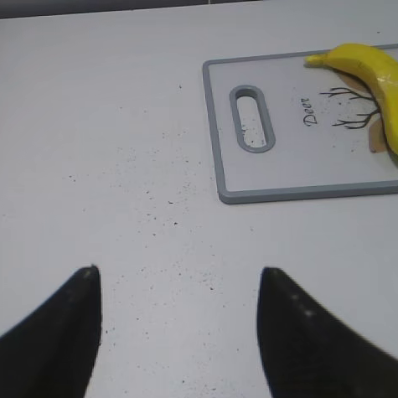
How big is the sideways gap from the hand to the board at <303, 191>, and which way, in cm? right by 12.2 cm
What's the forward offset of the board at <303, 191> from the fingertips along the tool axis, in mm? about 261 mm
